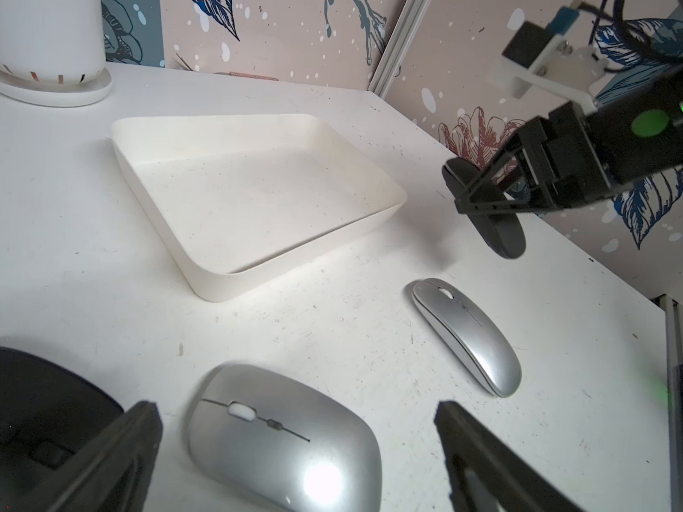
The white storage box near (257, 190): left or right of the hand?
left
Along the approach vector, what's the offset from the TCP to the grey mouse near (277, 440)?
2.9 cm
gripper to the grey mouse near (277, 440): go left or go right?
left
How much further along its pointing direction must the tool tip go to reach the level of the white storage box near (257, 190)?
24.6 cm
